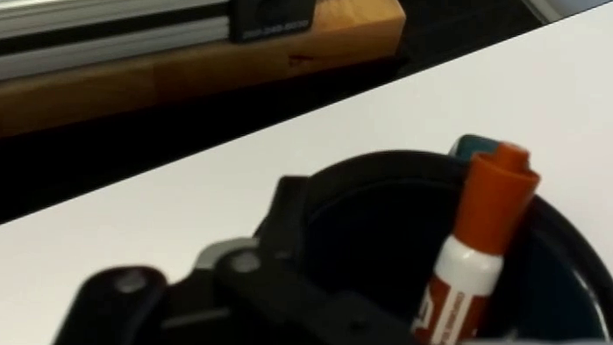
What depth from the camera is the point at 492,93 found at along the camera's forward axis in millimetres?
316

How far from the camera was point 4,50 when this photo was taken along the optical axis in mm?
246

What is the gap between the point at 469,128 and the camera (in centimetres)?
30.2

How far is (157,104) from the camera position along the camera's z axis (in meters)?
0.293

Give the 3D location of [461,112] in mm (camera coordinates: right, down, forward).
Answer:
(76, -29, 307)

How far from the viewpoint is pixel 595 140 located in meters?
0.308

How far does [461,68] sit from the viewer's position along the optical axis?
1.056 feet

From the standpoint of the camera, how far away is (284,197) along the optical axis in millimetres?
144

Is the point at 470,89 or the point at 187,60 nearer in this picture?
the point at 187,60

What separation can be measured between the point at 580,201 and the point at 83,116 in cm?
22.4

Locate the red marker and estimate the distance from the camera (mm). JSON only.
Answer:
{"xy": [469, 267], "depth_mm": 170}

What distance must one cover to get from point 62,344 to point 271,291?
3.2 centimetres

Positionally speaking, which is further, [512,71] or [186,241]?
[512,71]

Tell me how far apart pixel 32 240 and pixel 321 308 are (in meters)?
0.185

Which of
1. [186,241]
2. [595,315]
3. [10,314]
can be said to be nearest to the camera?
[595,315]

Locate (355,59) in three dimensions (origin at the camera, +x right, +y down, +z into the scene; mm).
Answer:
(25, -56, 316)

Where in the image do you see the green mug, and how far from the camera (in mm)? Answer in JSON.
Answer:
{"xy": [394, 165], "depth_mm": 181}

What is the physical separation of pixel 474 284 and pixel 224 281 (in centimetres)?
8.2

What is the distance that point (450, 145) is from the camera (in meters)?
0.296
